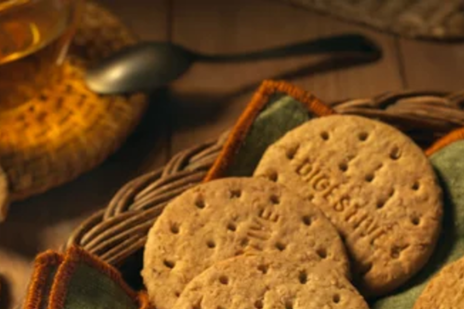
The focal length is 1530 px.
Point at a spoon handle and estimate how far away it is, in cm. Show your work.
Position in the image: (304, 49)
Endpoints: (197, 59), (372, 43)
Span in pixels = sqrt((372 - 197)**2 + (59 - 43)**2) = 176 px
Actual span ~ 7.6 cm
Distance = focal length * actual span / span in pixels = 1530 * 7.6 / 176 = 66.1 cm
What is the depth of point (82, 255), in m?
0.501
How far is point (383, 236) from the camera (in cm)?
52.2
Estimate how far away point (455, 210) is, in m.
0.533
